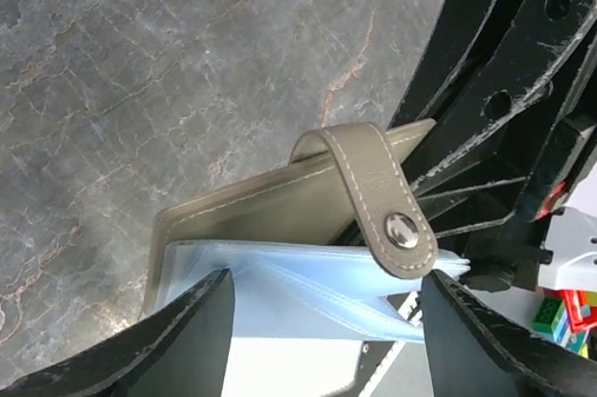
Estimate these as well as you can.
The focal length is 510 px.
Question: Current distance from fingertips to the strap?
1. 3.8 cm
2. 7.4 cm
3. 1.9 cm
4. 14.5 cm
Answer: 1

